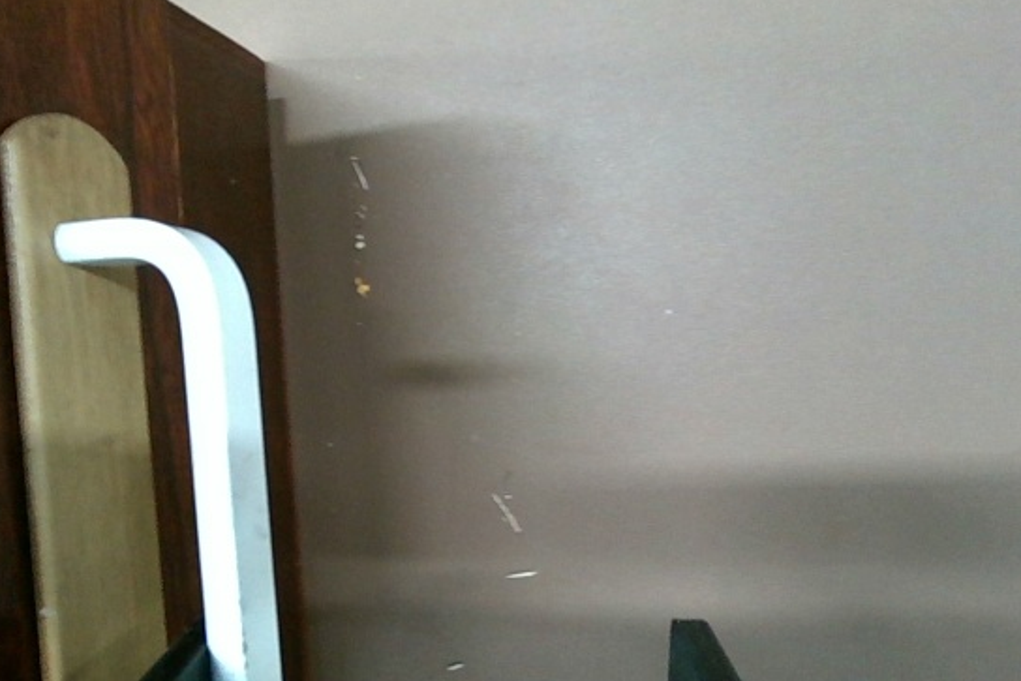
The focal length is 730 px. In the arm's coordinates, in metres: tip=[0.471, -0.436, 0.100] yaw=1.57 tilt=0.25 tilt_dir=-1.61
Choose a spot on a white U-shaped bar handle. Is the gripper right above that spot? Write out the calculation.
White U-shaped bar handle: pixel (203, 276)
Going straight down, the gripper lands at: (549, 504)
Gap right in the picture: about -0.033 m
Gap up in the picture: about 0.081 m
Picture right, in the arm's axes = (cos(yaw), sin(yaw)) = (cos(1.57), sin(1.57)) = (0.001, 1.000)
Picture up, in the arm's axes = (-sin(yaw), cos(yaw)) = (-1.000, 0.001)
Move = gap right * picture right + gap up * picture up = -0.033 * (0.001, 1.000) + 0.081 * (-1.000, 0.001) = (-0.081, -0.033) m
New position = tip + move = (0.471, -0.436) + (-0.081, -0.033) = (0.390, -0.469) m
Distance to move = sqrt((-0.081)^2 + (-0.033)^2) = 0.087 m
Lined up (within 0.02 m)? 0.087 >= 0.02, so no
